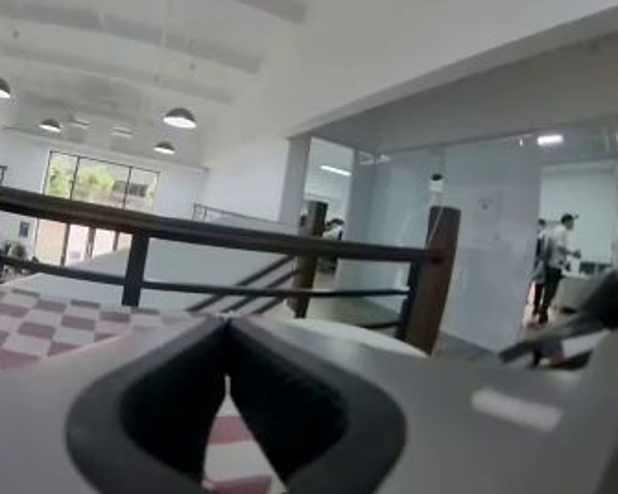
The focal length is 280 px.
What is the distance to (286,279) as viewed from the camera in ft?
9.480

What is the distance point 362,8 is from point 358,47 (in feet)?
1.315

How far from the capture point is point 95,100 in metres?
3.487

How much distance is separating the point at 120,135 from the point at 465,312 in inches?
239.03

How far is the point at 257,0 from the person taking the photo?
2393 mm

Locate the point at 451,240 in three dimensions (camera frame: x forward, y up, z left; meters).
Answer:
(1.732, 0.015, -0.860)

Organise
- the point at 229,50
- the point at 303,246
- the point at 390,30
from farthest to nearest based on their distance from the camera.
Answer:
the point at 229,50 → the point at 390,30 → the point at 303,246

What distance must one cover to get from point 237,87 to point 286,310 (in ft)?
12.468

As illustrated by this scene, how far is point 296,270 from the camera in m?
2.952

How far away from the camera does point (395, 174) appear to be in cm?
438.6

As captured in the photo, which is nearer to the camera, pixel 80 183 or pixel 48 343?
pixel 48 343

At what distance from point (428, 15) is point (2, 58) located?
19.081 ft

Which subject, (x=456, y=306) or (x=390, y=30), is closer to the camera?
(x=390, y=30)

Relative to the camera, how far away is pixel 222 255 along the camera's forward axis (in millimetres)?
2494

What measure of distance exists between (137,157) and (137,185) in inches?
20.97

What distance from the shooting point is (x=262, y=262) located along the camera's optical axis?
2.754 m

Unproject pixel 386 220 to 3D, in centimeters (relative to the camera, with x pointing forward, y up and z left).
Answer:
(450.7, 39.1, -121.0)

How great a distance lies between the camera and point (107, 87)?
3.455 metres

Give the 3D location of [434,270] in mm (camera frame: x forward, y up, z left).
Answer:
(1719, -150, -740)

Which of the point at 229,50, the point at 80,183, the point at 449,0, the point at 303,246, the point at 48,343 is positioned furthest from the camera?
the point at 80,183

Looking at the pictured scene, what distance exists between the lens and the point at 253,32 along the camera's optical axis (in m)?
2.957

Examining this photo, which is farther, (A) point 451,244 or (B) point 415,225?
(B) point 415,225

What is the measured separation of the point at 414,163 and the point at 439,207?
2.750m
